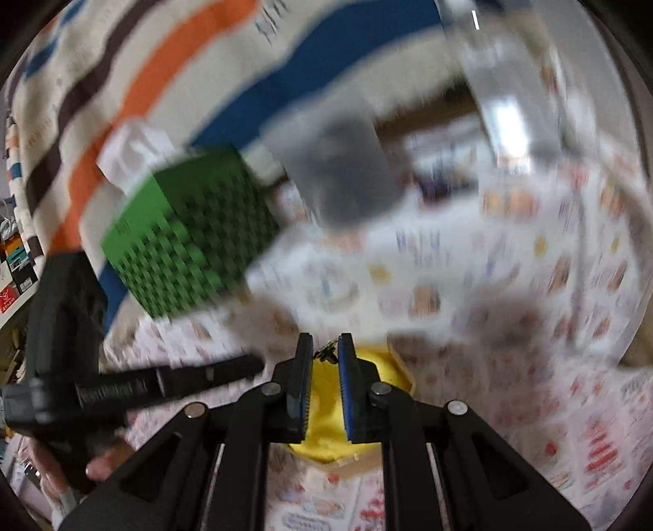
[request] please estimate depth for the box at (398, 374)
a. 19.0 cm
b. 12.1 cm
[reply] a.
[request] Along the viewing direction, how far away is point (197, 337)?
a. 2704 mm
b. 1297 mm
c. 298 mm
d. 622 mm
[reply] c.
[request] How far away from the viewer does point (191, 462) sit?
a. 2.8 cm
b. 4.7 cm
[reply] b.
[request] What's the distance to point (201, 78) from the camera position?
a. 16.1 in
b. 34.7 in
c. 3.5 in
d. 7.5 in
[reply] d.
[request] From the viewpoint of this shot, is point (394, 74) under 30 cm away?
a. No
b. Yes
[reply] b.
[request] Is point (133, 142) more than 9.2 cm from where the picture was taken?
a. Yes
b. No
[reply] a.
